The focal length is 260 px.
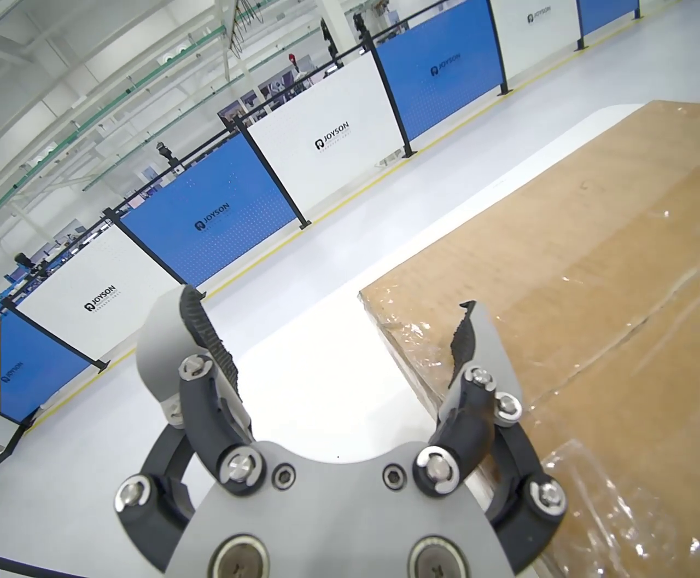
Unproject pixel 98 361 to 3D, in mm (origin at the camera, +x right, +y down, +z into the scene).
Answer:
(-2670, 729, 2756)

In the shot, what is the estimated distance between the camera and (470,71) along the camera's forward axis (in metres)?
2.76

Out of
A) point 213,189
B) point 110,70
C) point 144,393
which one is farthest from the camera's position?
point 110,70

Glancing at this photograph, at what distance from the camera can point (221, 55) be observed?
5.97m

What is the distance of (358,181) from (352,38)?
1366 millimetres

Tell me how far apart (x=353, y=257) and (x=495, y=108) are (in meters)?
2.57

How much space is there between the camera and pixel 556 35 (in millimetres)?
2804

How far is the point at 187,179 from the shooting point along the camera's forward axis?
93.62 inches

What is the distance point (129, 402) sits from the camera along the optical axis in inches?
79.12

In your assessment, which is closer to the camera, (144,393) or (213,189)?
(144,393)

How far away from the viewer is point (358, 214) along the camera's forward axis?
2439 millimetres

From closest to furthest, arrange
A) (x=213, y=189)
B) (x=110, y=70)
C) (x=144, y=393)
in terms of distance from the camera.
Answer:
(x=144, y=393)
(x=213, y=189)
(x=110, y=70)

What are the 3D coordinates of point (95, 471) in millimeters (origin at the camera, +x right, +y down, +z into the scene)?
(-1616, 1162, 1580)

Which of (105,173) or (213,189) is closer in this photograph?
(213,189)

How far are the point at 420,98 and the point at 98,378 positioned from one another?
4.58 metres

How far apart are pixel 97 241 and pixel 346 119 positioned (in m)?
2.68

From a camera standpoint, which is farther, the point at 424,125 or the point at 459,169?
the point at 424,125

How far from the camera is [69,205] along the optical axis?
6.01m

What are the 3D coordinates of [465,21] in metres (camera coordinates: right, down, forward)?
(1.319, -2.874, 2.506)

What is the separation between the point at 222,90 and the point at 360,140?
5.70 meters

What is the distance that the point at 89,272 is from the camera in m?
2.40

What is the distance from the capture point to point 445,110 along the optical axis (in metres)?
2.88

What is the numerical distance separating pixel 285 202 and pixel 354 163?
0.86 m
